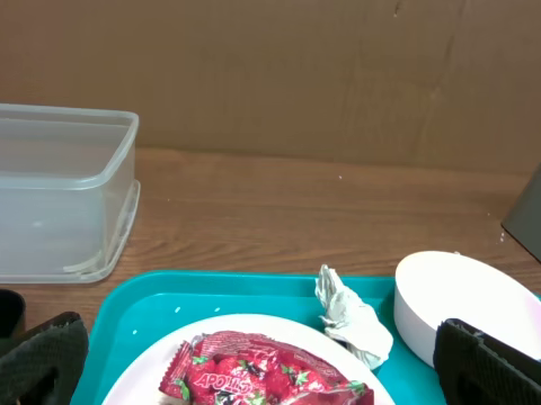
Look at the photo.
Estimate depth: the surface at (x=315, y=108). 0.591 m.
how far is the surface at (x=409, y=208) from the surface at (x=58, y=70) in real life 0.548 m.
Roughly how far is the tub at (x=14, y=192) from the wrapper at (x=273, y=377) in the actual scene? 0.224 m.
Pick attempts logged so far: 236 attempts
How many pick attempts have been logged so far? So far, 236 attempts have been logged.
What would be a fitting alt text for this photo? Red strawberry-print packet on a plate, on a teal tray
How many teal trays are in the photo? There is one teal tray.
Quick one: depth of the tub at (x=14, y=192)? 0.262 m.
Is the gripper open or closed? Open
